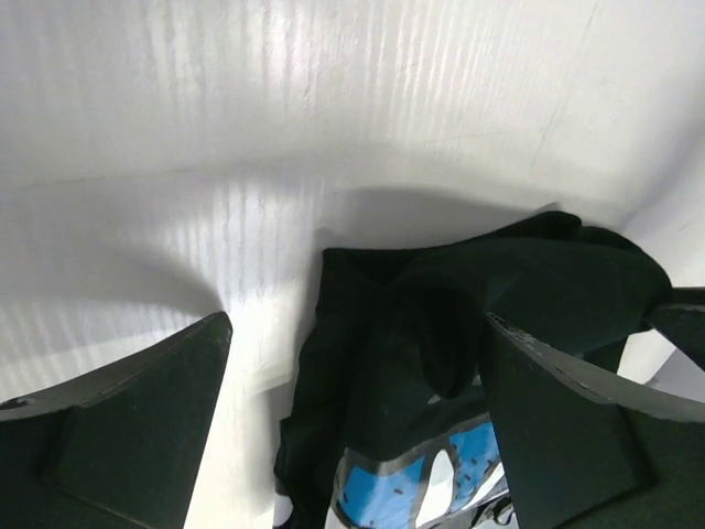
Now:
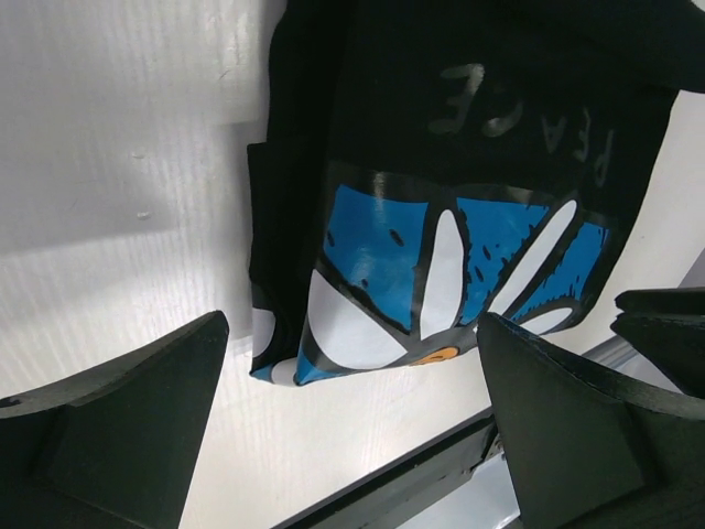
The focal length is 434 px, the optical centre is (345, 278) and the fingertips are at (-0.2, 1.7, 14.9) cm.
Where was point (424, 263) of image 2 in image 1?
[421, 493]
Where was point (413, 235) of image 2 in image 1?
[412, 481]
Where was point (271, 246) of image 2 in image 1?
[294, 466]
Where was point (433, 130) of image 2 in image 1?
[431, 402]
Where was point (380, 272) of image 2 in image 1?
[384, 514]
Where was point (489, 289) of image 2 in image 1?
[475, 484]
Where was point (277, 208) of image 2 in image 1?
[301, 450]
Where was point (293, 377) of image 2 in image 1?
out of view
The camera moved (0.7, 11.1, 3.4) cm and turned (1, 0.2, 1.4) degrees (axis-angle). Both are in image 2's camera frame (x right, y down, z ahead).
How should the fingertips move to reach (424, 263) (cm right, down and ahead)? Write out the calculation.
In image 1: (421, 493)
Lens distortion: small
Without the rotation = (421, 493) rotated by (-1, -0.2, -1.4) degrees = (425, 500)
Parallax in y = 500 - 263 = 237 px
Pixels from centre = 500 - 278 = 222 px
Depth = (focal length * move down - pixels from centre * move ahead) / parallax = (434 * 11.1 - 222 * 3.4) / 237 = (4817.4 - 754.8) / 237 = 4062.6 / 237 = 17.1 cm
Right of the camera = (x - centre x) * depth / focal length = (424 - 345) * 17.1 / 434 = 3.1 cm
Down from the camera = (y - centre y) * depth / focal length = (263 - 278) * 17.1 / 434 = -0.6 cm
Offset = (right, down, depth) - fingertips = (3.1, -0.6, 17.1) - (-0.2, 1.7, 14.9) = (3.3, -2.3, 2.2) cm
Between the fingers? no
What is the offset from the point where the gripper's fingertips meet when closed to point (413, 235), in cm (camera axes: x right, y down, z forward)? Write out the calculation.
In image 1: (412, 481)
Lens distortion: small
Without the rotation = (412, 481) rotated by (-1, -0.2, -1.4) degrees = (416, 488)
Parallax in y = 488 - 235 = 253 px
Pixels from centre = 488 - 278 = 210 px
Depth = (focal length * move down - pixels from centre * move ahead) / parallax = (434 * 11.1 - 210 * 3.4) / 253 = (4817.4 - 714) / 253 = 4103.4 / 253 = 16.2 cm
Right of the camera = (x - centre x) * depth / focal length = (413 - 345) * 16.2 / 434 = 2.5 cm
Down from the camera = (y - centre y) * depth / focal length = (235 - 278) * 16.2 / 434 = -1.6 cm
Offset = (right, down, depth) - fingertips = (2.5, -1.6, 16.2) - (-0.2, 1.7, 14.9) = (2.7, -3.3, 1.3) cm
Between the fingers? no
